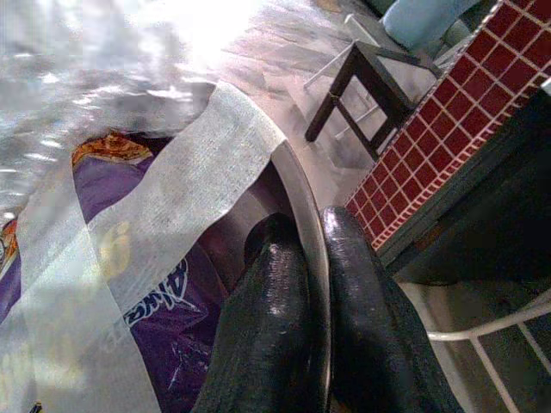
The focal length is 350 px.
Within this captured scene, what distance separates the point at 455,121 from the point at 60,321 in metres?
0.759

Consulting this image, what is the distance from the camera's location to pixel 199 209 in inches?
3.78

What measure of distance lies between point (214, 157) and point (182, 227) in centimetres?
2.2

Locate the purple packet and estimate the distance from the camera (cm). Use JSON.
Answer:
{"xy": [164, 301], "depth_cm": 9.8}

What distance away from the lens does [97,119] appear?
131mm

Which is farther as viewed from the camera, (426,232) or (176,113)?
(426,232)

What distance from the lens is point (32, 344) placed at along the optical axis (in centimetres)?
11.7

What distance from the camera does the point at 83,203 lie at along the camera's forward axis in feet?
0.408

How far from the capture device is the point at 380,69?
104.9 centimetres

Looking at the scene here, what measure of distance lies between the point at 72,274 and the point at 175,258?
0.043 m

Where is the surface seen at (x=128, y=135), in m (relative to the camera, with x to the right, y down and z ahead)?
(-0.053, -0.025, 0.128)

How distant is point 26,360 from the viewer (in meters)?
0.116

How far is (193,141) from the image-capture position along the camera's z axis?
0.100 m

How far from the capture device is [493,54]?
2.094 ft

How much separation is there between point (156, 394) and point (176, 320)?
0.018m

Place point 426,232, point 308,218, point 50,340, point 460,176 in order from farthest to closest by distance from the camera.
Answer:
point 426,232, point 460,176, point 50,340, point 308,218

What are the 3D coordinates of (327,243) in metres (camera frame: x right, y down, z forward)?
(0.011, 0.008, 0.072)

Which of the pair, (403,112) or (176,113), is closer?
(176,113)
